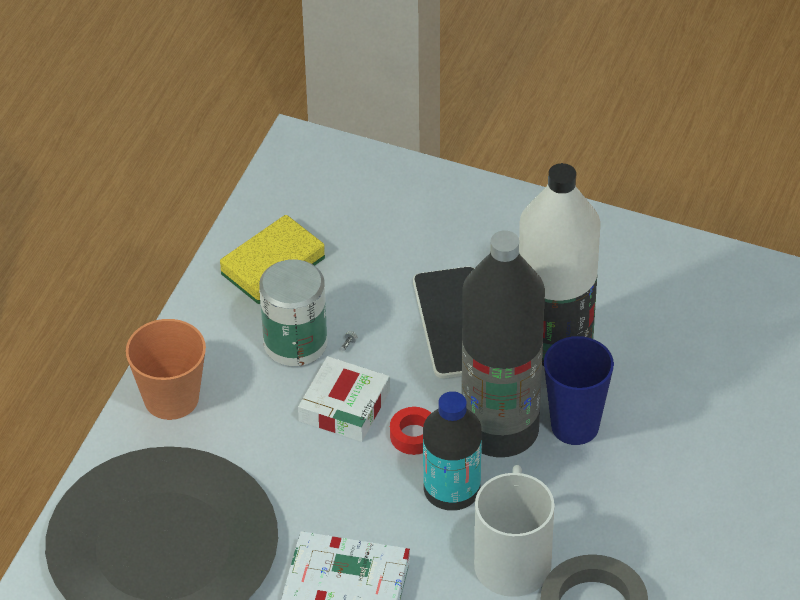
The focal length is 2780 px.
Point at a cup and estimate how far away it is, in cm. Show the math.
Pixel: (577, 387)
Edge pixels: (579, 336), (579, 444)
Apparent size = 444 - 336 = 108 px
Physical size: about 12.5 cm
Depth = focal length * physical size / apparent size = 2780 * 12.5 / 108 = 321.8 cm
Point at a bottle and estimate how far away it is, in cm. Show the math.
Pixel: (503, 347)
Edge pixels: (462, 343), (542, 343)
Apparent size = 542 - 462 = 80 px
Physical size: about 8.6 cm
Depth = focal length * physical size / apparent size = 2780 * 8.6 / 80 = 298.9 cm
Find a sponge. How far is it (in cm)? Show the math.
Pixel: (268, 253)
Edge pixels: (235, 285), (309, 233)
Apparent size = sqrt((309 - 235)^2 + (285 - 233)^2) = 90 px
Physical size: about 11.1 cm
Depth = focal length * physical size / apparent size = 2780 * 11.1 / 90 = 342.9 cm
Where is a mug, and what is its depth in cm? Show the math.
Pixel: (513, 533)
Edge pixels: (475, 530), (552, 531)
Apparent size = sqrt((552 - 475)^2 + (531 - 530)^2) = 77 px
Physical size: about 8.1 cm
Depth = focal length * physical size / apparent size = 2780 * 8.1 / 77 = 292.4 cm
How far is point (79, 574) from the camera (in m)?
3.00
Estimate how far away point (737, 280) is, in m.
3.28
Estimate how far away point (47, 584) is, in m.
3.01
